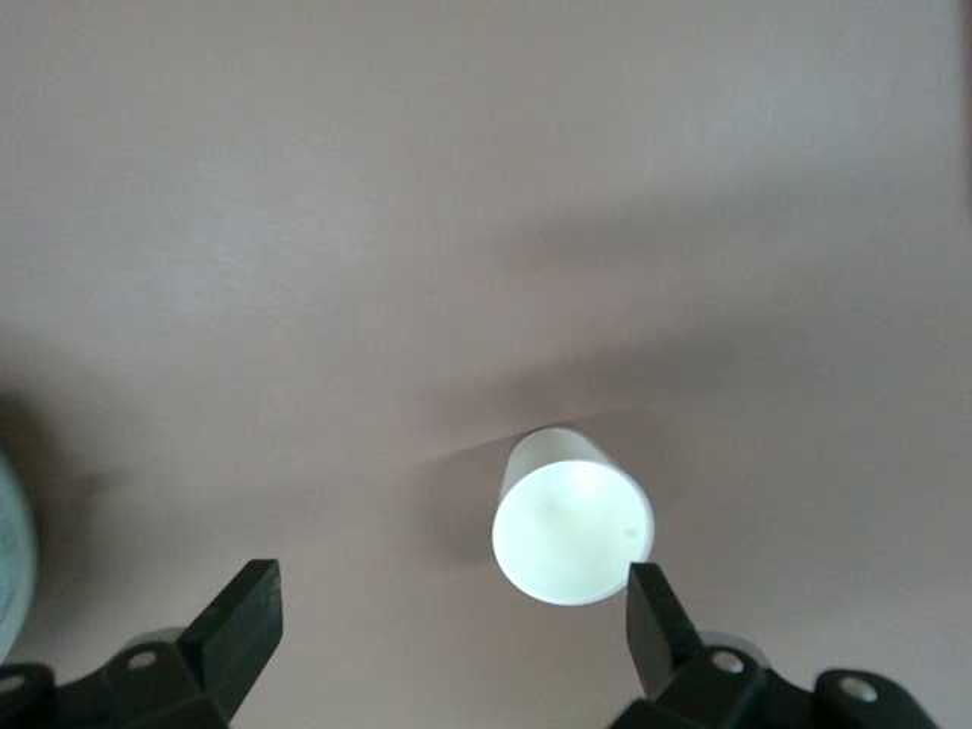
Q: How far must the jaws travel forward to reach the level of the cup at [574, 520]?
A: That'd be 12.0 centimetres.
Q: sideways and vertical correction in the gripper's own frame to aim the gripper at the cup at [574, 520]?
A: You'd move 5.1 centimetres to the right and 2.1 centimetres down.
